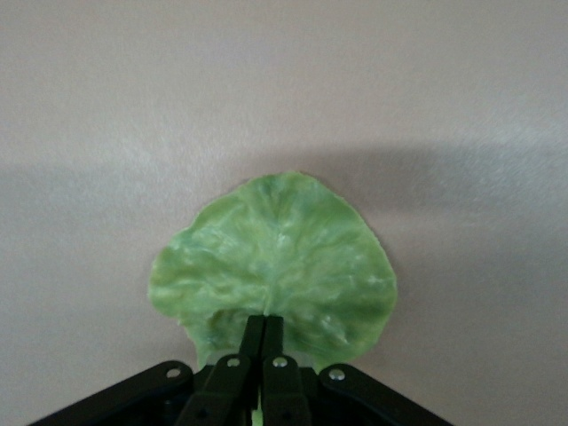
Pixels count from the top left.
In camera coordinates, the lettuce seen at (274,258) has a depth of 156 mm.
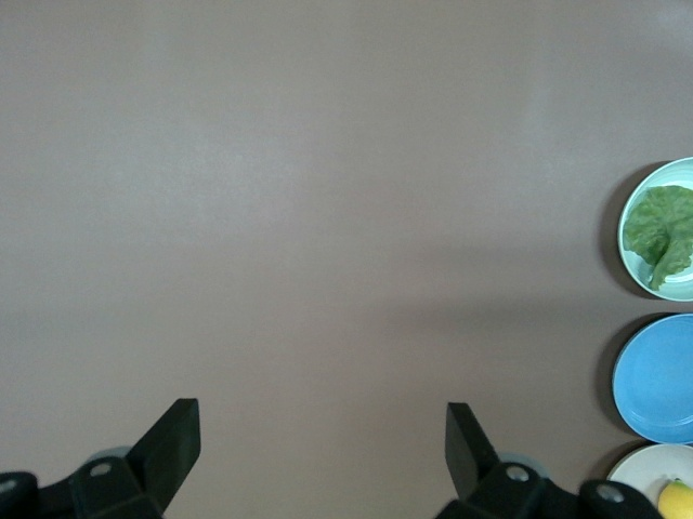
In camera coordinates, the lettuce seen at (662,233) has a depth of 579 mm.
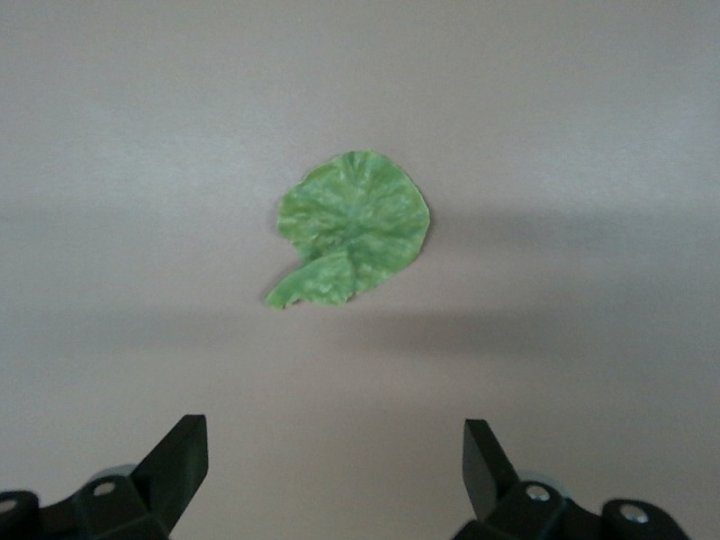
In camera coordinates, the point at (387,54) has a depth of 327 mm.
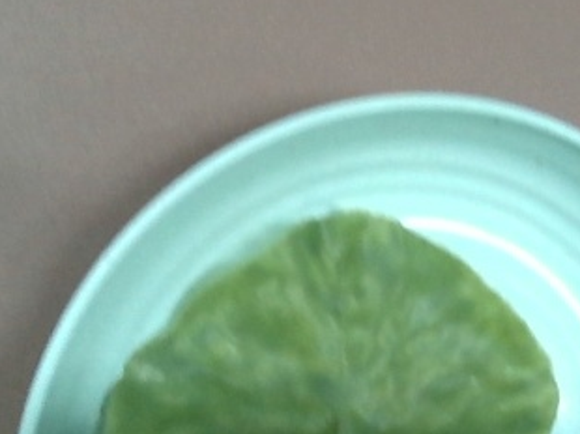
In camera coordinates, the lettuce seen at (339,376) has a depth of 179 mm.
